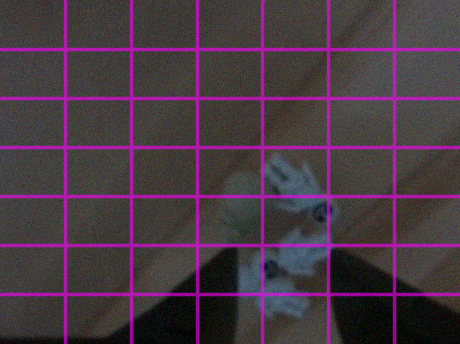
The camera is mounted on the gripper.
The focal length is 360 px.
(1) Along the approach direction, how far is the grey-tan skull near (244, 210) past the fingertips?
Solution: 2.1 centimeters
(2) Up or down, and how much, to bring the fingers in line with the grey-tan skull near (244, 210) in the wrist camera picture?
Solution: up by 1.0 centimeters
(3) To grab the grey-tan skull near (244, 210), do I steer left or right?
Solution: left
